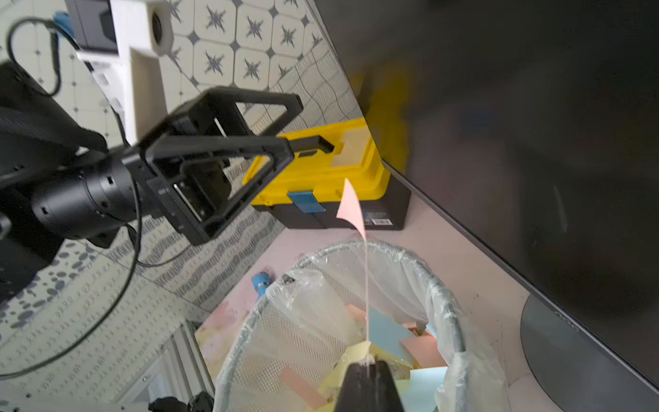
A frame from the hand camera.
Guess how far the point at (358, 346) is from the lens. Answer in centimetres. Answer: approx. 39.6 cm
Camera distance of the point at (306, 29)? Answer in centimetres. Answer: approx. 77.7 cm
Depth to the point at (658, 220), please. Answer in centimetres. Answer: approx. 12.6 cm
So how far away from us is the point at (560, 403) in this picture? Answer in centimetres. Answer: approx. 36.3 cm
